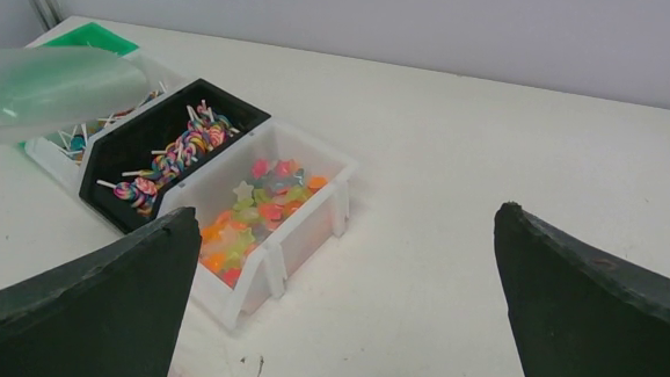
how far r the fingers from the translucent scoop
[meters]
0.246m

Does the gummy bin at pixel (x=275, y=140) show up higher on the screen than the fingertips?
yes

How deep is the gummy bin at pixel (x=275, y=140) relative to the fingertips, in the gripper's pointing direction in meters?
0.271m

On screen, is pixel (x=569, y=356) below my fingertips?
yes

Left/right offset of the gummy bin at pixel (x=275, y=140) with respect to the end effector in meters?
0.078m to the left

